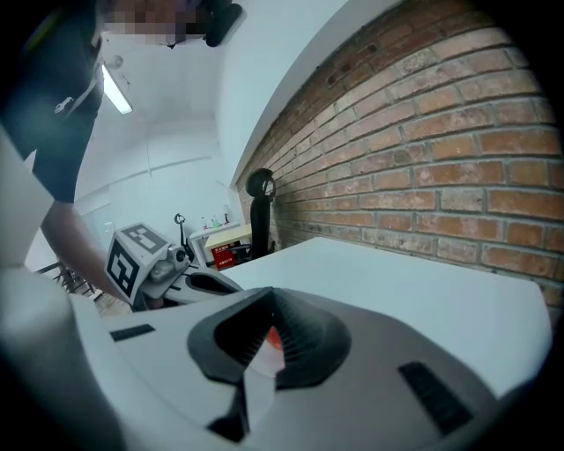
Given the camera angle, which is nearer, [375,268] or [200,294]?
[200,294]

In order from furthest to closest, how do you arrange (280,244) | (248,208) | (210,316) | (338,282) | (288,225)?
(248,208), (280,244), (288,225), (338,282), (210,316)

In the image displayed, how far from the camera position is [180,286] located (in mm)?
143

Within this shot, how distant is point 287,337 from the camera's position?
79mm

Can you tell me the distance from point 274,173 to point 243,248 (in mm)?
658

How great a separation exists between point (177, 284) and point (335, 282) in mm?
321

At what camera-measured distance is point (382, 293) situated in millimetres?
213

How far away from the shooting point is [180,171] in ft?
6.05

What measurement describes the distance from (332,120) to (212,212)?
2.18m

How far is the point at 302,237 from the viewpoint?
78.1 centimetres

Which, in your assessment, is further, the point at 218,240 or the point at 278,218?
the point at 218,240

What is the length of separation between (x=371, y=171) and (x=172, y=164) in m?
2.65

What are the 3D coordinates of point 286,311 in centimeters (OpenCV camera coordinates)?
(0.6, 6.3, 8.6)

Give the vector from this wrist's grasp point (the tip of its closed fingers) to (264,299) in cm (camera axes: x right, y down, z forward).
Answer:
(-0.4, 0.5, -1.1)

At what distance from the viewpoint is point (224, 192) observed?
7.265ft

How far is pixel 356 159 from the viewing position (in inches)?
14.67

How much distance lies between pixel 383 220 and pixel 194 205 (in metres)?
2.38

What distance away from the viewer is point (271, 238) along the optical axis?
1.26 m

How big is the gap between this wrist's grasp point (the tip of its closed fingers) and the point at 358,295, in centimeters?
23.7

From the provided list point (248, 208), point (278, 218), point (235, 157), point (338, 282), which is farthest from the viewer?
point (248, 208)

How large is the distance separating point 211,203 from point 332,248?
2.17m

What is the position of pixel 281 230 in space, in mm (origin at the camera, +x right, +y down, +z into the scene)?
(23, 45, 1024)

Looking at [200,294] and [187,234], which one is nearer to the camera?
[200,294]

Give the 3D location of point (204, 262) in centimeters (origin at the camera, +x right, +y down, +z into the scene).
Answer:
(-113.3, 57.2, 183.7)

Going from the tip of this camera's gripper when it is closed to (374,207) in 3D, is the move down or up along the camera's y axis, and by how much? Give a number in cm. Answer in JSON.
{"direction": "up", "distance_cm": 10.7}

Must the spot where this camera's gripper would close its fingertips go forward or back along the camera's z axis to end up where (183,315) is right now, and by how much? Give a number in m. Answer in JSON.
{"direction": "back", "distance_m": 0.051}

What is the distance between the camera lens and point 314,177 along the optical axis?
572 millimetres
